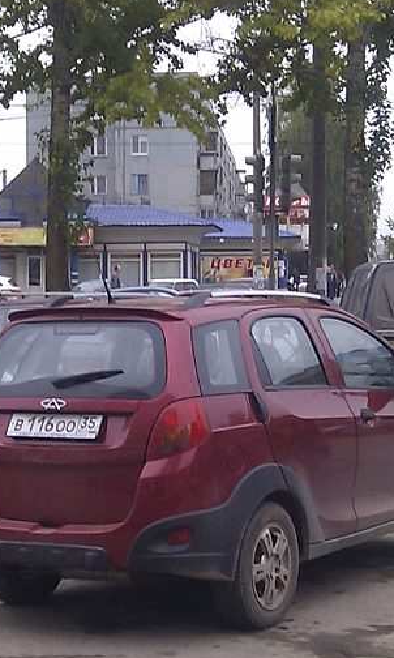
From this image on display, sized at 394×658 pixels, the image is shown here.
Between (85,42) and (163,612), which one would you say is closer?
(163,612)

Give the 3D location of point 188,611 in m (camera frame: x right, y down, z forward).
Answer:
(-0.05, 1.52, 7.96)

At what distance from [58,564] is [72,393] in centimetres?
83

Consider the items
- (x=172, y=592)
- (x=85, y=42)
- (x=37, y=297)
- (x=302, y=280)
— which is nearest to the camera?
(x=172, y=592)

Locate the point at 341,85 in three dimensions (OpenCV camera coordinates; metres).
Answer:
(2.54, -4.27, 26.56)

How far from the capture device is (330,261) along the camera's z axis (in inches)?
2893

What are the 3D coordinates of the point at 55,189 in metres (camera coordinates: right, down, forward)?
(-2.58, -2.53, 27.47)

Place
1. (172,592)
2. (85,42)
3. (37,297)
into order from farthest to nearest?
(85,42) > (37,297) > (172,592)

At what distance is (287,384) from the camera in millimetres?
7866

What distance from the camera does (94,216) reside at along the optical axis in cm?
6067

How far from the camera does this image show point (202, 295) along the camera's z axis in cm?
784

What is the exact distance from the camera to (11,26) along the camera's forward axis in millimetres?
27330

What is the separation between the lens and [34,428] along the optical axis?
7349 millimetres

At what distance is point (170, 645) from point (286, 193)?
22625mm

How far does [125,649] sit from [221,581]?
1.85ft

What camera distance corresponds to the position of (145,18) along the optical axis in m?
26.6

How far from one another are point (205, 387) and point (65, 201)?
2066 centimetres

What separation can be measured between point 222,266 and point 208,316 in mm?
61430

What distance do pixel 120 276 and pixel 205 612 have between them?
175 feet

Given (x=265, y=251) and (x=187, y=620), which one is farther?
(x=265, y=251)

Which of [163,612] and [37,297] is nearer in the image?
[163,612]

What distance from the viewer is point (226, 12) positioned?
83.8 feet

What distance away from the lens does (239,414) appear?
24.0 feet
